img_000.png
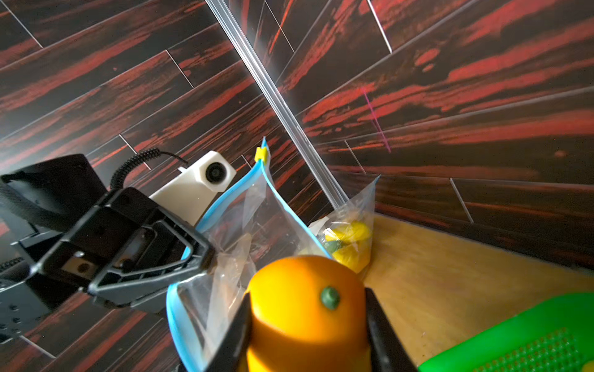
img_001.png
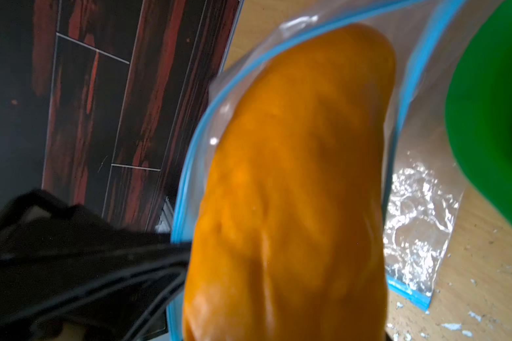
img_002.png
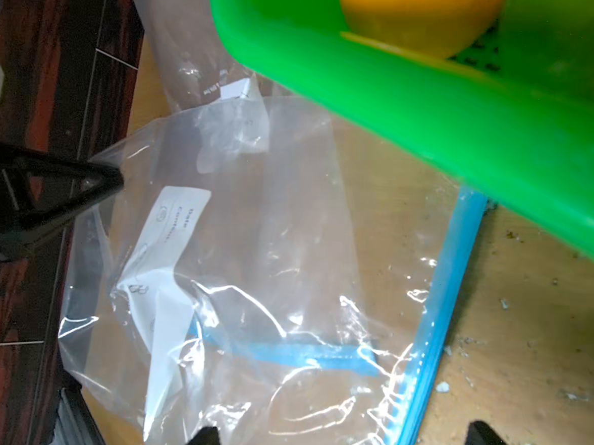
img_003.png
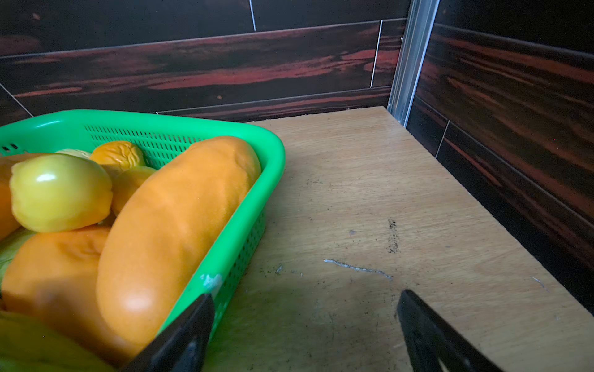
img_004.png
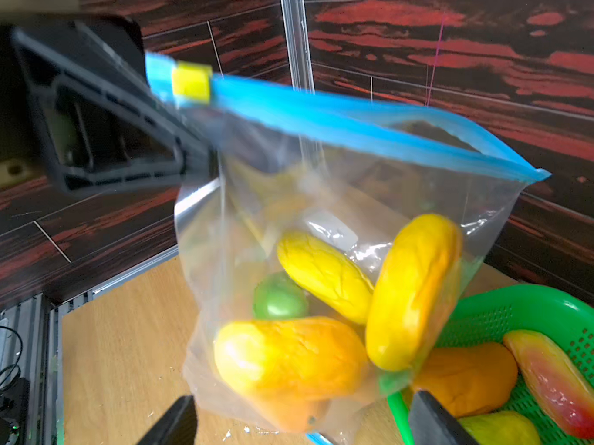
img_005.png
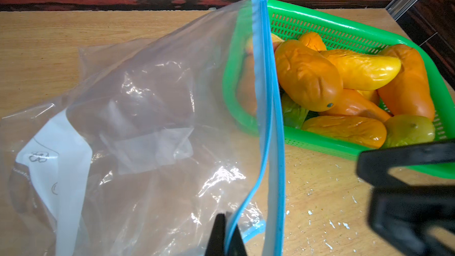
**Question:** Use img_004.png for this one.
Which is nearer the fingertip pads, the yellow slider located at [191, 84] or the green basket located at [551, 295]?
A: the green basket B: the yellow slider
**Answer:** B

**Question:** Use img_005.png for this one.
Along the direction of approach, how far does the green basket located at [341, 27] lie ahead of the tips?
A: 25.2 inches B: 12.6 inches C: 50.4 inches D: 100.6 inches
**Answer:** B

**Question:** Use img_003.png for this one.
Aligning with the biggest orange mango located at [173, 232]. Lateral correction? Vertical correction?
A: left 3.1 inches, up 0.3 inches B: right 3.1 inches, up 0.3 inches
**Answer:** A

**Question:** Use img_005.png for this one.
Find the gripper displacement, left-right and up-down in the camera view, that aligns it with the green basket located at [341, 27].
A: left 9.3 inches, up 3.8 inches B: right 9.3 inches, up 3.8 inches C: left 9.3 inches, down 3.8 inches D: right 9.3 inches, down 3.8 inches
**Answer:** B

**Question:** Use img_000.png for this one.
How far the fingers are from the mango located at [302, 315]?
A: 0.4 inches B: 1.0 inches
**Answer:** B

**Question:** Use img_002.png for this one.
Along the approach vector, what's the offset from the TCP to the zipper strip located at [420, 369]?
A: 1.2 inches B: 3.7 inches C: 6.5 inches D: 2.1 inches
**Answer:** D

